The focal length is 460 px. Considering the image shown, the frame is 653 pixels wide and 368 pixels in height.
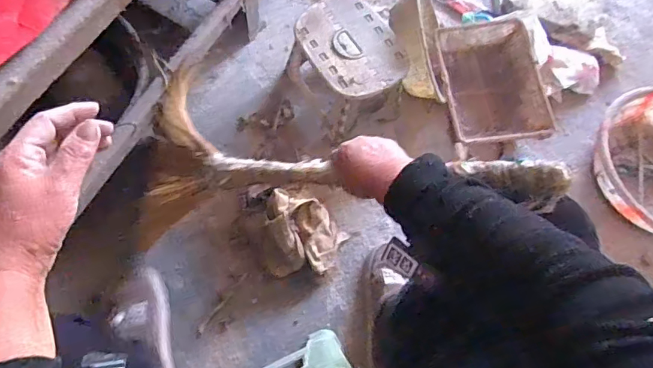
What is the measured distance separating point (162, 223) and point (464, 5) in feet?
3.600

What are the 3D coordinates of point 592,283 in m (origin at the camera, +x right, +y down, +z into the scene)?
(0.185, 0.068, 0.341)

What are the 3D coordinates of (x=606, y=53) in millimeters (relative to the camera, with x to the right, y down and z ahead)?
(829, -390, 1388)

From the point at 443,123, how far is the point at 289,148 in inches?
15.72

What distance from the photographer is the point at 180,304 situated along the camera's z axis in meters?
0.925

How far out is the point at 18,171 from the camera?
0.323 metres

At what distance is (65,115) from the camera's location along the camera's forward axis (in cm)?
36.3

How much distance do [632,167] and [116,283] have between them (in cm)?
121.1

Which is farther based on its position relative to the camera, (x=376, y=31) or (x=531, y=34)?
(x=531, y=34)

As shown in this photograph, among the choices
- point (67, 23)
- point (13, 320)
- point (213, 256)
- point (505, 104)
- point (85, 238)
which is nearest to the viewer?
point (13, 320)

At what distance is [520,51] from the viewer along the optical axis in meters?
1.215

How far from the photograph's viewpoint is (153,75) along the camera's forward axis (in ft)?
3.047

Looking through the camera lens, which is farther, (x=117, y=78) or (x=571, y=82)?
(x=571, y=82)

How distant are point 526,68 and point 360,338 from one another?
31.33 inches

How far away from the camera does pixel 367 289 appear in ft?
3.288

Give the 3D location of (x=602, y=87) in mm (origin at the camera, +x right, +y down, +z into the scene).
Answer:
(764, -271, 1303)

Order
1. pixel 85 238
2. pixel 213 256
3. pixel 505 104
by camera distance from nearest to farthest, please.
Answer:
pixel 85 238 → pixel 213 256 → pixel 505 104

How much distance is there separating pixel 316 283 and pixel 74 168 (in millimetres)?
725

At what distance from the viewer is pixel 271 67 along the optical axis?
1186 mm

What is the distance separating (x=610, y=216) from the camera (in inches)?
45.89

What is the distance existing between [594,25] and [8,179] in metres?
1.566

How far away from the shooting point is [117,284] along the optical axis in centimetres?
86.8

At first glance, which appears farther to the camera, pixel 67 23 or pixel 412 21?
pixel 412 21
